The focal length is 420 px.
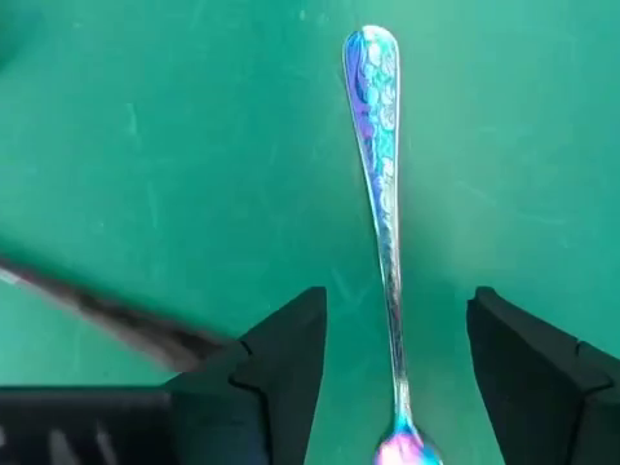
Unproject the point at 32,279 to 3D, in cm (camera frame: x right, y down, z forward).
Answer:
(-8.5, 1.5, 13.8)

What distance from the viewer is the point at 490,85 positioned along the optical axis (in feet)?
0.406

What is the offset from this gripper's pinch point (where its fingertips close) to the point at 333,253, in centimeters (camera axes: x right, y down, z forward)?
(-1.5, -1.3, 2.0)

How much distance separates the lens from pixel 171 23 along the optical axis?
137 mm

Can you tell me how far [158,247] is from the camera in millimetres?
134

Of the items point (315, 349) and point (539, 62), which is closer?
point (315, 349)

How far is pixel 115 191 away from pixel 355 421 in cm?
10.2

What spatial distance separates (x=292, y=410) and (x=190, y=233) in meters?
0.074

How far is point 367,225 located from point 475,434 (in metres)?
0.071

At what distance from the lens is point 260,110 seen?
13.2 centimetres

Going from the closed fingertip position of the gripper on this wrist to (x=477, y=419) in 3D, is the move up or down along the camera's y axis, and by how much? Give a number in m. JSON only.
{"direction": "down", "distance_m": 0.037}

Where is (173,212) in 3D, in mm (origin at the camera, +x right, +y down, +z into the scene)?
(-41, -6, 134)

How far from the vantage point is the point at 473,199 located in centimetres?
12.3

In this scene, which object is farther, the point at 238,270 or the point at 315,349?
the point at 238,270

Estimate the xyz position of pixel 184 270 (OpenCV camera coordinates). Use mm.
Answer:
(-38, 12, 133)

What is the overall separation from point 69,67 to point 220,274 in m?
0.081

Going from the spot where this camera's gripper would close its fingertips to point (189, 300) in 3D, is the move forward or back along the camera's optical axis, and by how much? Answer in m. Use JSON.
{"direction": "forward", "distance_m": 0.025}

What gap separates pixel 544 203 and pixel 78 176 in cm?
14.4

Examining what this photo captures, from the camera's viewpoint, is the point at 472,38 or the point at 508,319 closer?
the point at 508,319

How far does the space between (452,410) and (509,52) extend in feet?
0.362

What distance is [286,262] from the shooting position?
5.09 inches

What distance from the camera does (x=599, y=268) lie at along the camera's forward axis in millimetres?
118

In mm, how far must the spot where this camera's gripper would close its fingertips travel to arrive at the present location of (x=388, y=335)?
21

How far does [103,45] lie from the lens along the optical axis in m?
0.139

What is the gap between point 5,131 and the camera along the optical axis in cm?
14.1
